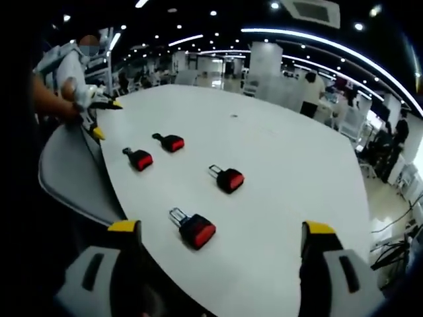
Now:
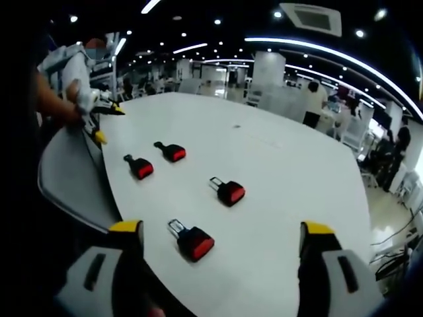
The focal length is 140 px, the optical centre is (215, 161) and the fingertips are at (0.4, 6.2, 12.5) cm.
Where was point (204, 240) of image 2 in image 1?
[206, 227]
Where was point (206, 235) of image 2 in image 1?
[207, 222]
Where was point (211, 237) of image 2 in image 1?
[212, 224]
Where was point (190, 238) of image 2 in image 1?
[191, 226]
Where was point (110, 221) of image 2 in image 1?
[111, 213]
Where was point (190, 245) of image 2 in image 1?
[192, 233]
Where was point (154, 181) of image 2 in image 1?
[153, 172]
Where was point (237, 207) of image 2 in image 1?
[237, 193]
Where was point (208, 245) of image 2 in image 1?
[210, 232]
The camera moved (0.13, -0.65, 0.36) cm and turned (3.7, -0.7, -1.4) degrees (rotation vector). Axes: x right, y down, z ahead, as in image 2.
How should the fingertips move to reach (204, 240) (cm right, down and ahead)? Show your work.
In image 1: (206, 227)
Lens distortion: too large to triangulate
Estimated depth ≈ 19.8 cm
Right of the camera ≈ -1.8 cm
Down from the camera ≈ 12.8 cm
From the fingertips = (right, down, depth) − fingertips = (-1.8, 12.8, 19.8) − (0.4, 6.2, 12.5) = (-2.2, 6.6, 7.3) cm
Is that point where the fingertips would close? no
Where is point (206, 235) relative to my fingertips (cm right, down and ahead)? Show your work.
In image 1: (207, 222)
Lens distortion: small
Corrected for the turn = (207, 222) rotated by (-3.7, 0.7, 1.4) degrees = (207, 233)
Parallax in y = 233 − 235 = -2 px, too small to triangulate
Estimated depth ≈ 20.9 cm
Right of the camera ≈ -1.6 cm
Down from the camera ≈ 12.4 cm
From the fingertips = (right, down, depth) − fingertips = (-1.6, 12.4, 20.9) − (0.4, 6.2, 12.5) = (-2.0, 6.2, 8.4) cm
Is that point where the fingertips would close? no
